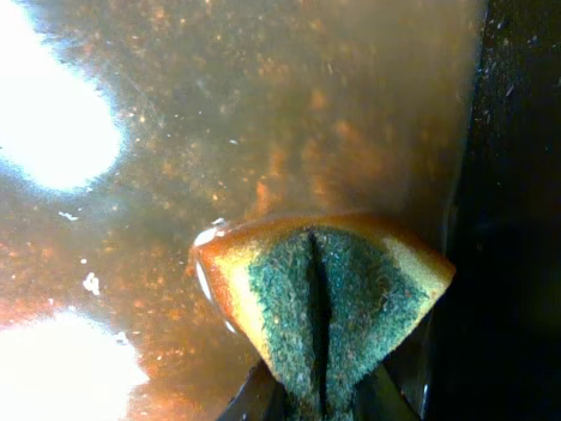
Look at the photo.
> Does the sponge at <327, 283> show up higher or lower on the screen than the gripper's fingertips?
higher
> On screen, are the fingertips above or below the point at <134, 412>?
above
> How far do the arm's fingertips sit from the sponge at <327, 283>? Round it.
0.03 m
